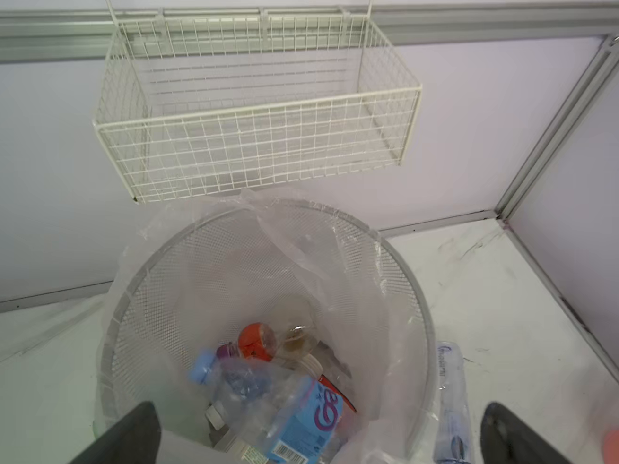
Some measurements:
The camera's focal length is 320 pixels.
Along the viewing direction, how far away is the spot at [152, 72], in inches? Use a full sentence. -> Along the camera's viewing axis, the spot at [152, 72] is 14.8 in out.
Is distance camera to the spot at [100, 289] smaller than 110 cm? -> Yes
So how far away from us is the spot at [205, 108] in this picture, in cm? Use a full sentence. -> The camera sees the spot at [205, 108] at a depth of 42.3 cm.
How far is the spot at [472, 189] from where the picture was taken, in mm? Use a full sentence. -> Looking through the camera, the spot at [472, 189] is about 696 mm away.
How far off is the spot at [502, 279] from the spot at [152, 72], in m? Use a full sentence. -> Between the spot at [152, 72] and the spot at [502, 279], the distance is 0.676 m.
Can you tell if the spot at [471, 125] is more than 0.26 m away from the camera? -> Yes
